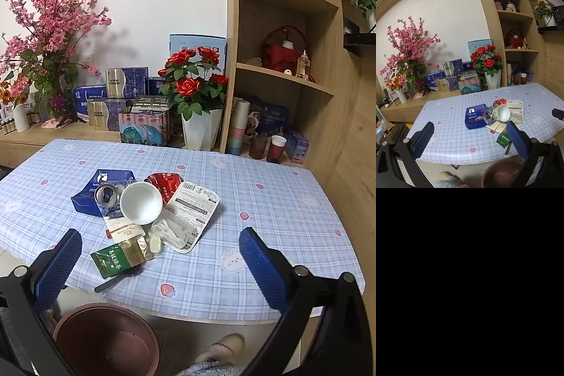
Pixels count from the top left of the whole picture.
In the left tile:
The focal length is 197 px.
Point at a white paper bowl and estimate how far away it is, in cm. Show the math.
Pixel: (141, 203)
Endpoints: (124, 190), (158, 215)
Apparent size = √((158 - 124)² + (215 - 190)²) = 42 px
True size ≈ 8.7 cm
Depth = focal length × true size / apparent size = 197 × 8.7 / 42 = 40.8 cm
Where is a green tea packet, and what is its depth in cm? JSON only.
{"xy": [110, 263], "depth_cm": 33.1}
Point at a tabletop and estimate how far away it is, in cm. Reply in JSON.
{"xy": [272, 201], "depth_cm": 50.6}
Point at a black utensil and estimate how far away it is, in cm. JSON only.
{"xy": [118, 279], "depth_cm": 32.3}
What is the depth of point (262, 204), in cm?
49.8
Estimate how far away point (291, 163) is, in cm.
74.3
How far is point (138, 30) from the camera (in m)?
0.851
